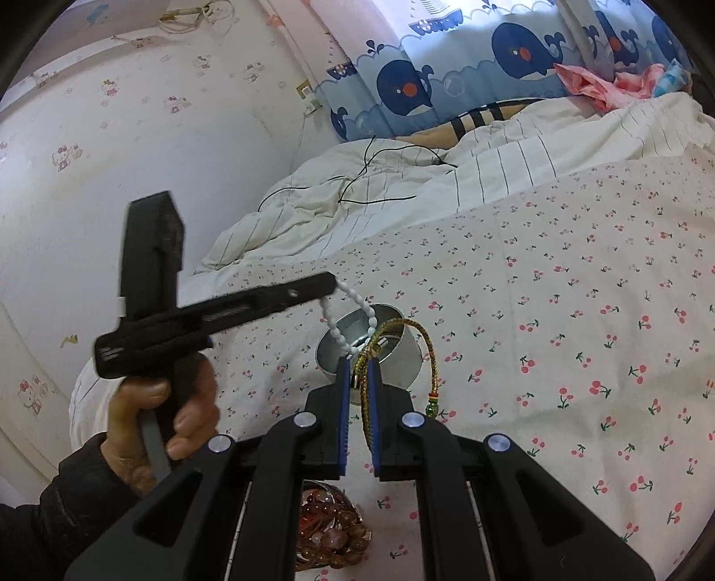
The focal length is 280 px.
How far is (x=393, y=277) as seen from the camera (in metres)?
0.41

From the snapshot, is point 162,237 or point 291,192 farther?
point 291,192

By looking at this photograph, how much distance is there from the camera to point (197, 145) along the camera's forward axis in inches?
31.77

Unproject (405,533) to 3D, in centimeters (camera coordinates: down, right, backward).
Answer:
(16.1, 3.2, -13.6)

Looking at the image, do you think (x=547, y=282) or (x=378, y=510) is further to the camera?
(x=547, y=282)

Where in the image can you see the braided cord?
(433, 365)

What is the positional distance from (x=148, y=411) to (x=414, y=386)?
22.1 centimetres

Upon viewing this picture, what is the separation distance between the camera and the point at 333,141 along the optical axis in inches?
40.88

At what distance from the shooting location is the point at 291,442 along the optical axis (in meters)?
0.07

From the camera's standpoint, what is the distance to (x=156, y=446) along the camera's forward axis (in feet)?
0.38

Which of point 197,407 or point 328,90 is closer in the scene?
point 197,407

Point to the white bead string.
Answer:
[333, 324]

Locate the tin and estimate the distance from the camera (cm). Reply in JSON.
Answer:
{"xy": [393, 358], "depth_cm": 23.5}

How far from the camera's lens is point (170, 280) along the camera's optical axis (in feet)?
0.49

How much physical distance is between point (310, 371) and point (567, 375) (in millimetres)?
280

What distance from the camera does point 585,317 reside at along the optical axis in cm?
17.6

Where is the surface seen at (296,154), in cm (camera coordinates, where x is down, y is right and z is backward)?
(-65.5, -28.4, -109.4)

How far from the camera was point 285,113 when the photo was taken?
1013mm

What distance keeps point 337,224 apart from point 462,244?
0.50 metres

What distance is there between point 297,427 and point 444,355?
209mm
